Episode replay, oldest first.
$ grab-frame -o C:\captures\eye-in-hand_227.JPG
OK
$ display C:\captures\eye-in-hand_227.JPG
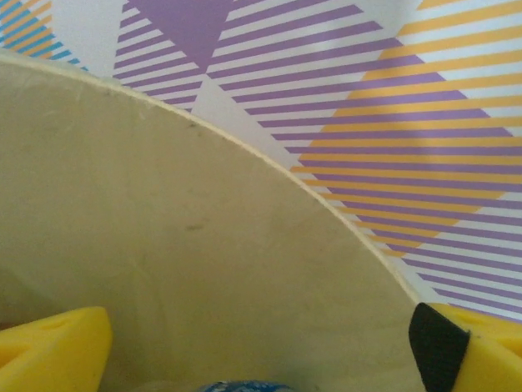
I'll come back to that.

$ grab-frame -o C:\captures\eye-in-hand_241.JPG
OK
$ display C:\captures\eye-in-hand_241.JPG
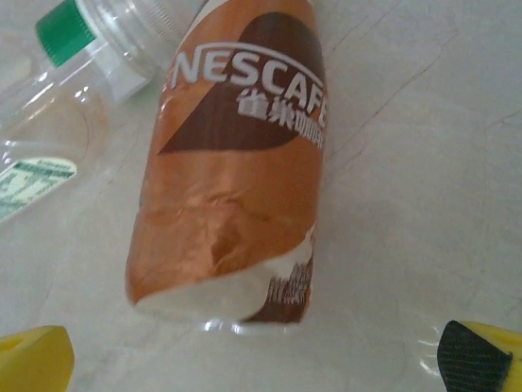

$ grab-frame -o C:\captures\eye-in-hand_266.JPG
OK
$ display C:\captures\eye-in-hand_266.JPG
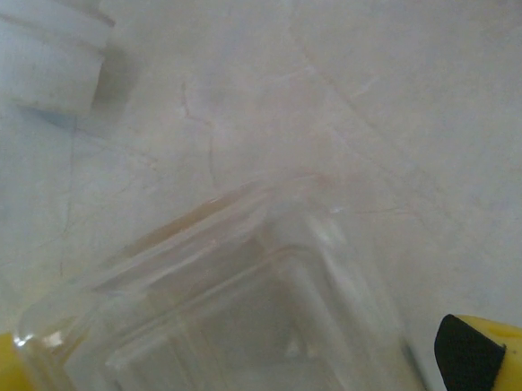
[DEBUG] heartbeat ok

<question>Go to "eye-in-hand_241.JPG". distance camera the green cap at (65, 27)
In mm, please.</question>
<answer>126</answer>
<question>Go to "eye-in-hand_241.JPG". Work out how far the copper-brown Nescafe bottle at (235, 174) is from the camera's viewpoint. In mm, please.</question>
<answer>94</answer>
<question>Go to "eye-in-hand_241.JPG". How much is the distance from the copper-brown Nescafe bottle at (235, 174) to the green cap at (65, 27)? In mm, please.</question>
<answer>87</answer>
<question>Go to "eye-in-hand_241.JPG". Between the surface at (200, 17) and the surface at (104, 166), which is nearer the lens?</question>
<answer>surface at (200, 17)</answer>
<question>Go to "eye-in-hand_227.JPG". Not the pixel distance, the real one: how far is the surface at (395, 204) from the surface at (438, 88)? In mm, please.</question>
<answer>66</answer>
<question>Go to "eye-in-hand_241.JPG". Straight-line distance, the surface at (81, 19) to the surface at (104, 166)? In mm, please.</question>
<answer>69</answer>
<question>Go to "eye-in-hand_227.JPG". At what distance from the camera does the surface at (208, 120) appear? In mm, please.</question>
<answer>241</answer>
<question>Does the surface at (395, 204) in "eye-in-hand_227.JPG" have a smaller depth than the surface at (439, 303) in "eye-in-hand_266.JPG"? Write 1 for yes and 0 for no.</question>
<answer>0</answer>
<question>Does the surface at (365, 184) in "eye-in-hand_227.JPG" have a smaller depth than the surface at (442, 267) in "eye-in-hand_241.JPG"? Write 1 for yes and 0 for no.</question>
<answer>0</answer>
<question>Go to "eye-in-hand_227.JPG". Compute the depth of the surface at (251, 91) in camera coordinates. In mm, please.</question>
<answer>210</answer>
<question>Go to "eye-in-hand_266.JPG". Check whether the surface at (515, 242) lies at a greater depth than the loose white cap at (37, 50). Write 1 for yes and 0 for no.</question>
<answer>1</answer>
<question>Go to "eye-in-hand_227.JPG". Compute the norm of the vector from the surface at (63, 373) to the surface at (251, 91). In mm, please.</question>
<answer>179</answer>
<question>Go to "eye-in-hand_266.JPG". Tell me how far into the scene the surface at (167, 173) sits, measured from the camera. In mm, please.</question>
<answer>102</answer>
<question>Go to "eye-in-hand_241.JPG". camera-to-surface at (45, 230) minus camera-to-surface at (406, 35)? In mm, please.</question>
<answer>34</answer>
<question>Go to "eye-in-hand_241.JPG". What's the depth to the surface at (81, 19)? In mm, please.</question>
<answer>125</answer>
